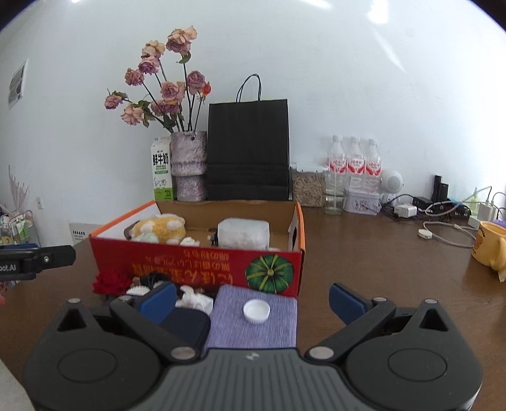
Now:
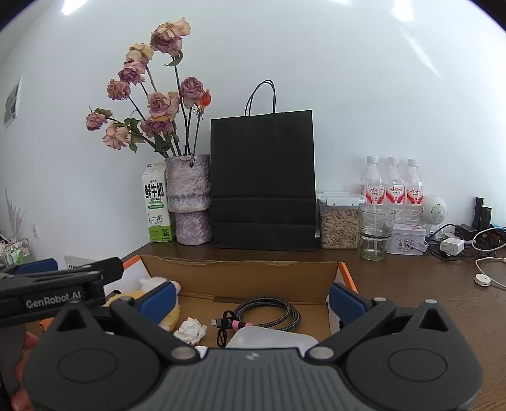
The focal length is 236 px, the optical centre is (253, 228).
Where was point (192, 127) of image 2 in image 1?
[194, 109]
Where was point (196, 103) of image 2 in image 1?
[198, 91]
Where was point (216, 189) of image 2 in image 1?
[210, 157]
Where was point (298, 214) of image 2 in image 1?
[274, 178]
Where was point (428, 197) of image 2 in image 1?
[386, 170]
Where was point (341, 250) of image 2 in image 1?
[308, 207]
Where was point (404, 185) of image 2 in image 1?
[364, 159]
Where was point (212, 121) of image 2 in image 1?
[210, 105]
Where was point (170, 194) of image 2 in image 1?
[174, 161]
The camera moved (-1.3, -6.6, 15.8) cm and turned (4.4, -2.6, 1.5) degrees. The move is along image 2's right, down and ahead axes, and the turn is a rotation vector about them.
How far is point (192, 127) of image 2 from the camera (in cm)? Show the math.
In image 1: (194, 109)
Lens distortion: too large to triangulate
Depth by eye ≈ 58.2 cm
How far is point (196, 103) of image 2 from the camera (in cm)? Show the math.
In image 1: (198, 91)
Lens distortion: too large to triangulate
Depth by eye ≈ 46.9 cm
